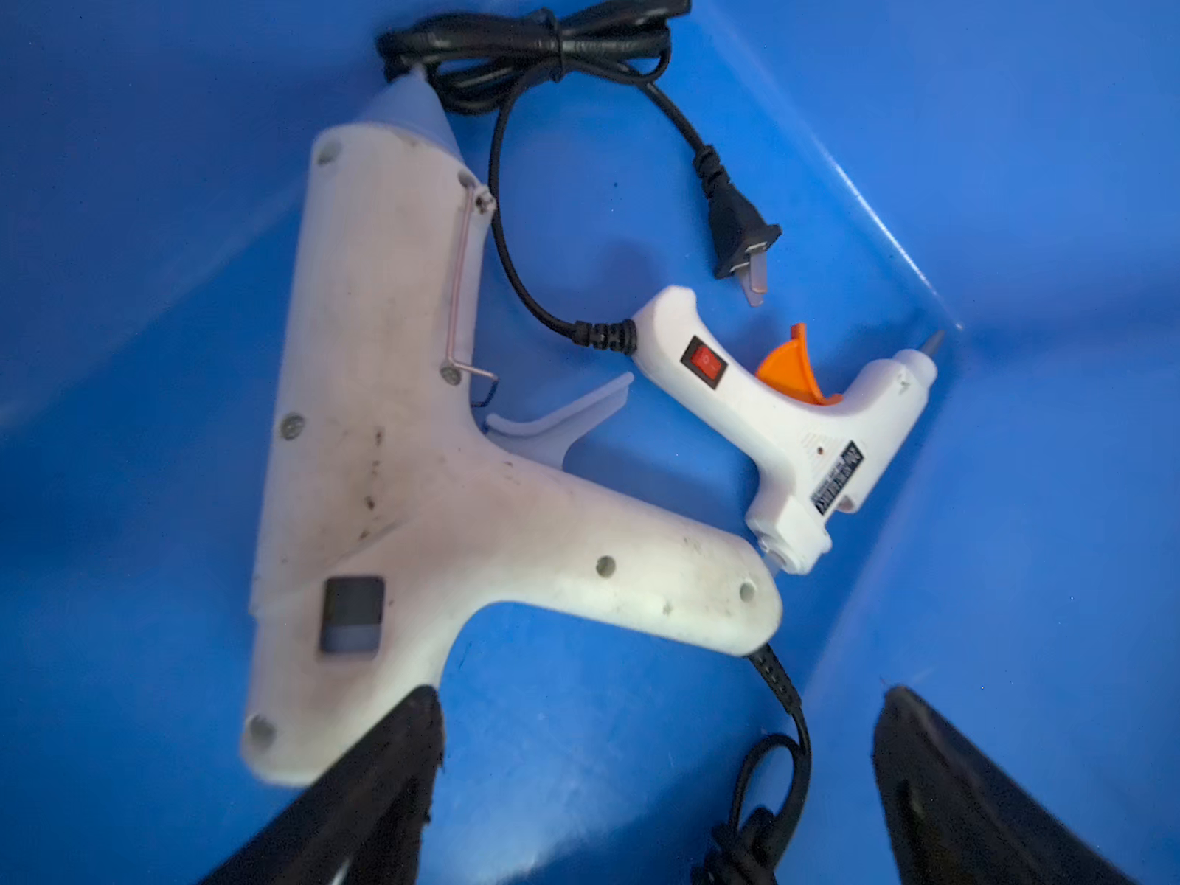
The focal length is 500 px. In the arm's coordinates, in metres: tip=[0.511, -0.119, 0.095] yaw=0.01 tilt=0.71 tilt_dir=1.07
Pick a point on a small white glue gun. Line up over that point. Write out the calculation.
Small white glue gun: at (782, 429)
Where the gripper would land: (569, 629)
Error right in the image ≈ 0.070 m
Error up in the image ≈ 0.063 m
Image right, in the arm's axes = (cos(yaw), sin(yaw)) = (cos(0.01), sin(0.01)) = (1.000, 0.010)
Image up, in the arm's axes = (-sin(yaw), cos(yaw)) = (-0.010, 1.000)
Move = error right × image right + error up × image up = 0.070 × (1.000, 0.010) + 0.063 × (-0.010, 1.000) = (0.069, 0.064) m
Target = tip + move = (0.511, -0.119) + (0.069, 0.064) = (0.580, -0.055) m
Length of the move = √(0.069² + 0.064²) = 0.094 m
Already lined up (within 0.02 m)? 0.094 ≥ 0.02, so no
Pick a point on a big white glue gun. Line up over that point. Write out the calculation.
Big white glue gun: at (376, 429)
Where the gripper would land: (569, 629)
Error right in the image ≈ -0.055 m
Error up in the image ≈ 0.054 m
Image right, in the arm's axes = (cos(yaw), sin(yaw)) = (cos(0.01), sin(0.01)) = (1.000, 0.010)
Image up, in the arm's axes = (-sin(yaw), cos(yaw)) = (-0.010, 1.000)
Move = error right × image right + error up × image up = -0.055 × (1.000, 0.010) + 0.054 × (-0.010, 1.000) = (-0.056, 0.053) m
Target = tip + move = (0.511, -0.119) + (-0.056, 0.053) = (0.455, -0.066) m
Length of the move = √((-0.056)² + 0.053²) = 0.077 m
Already lined up (within 0.02 m)? 0.077 ≥ 0.02, so no
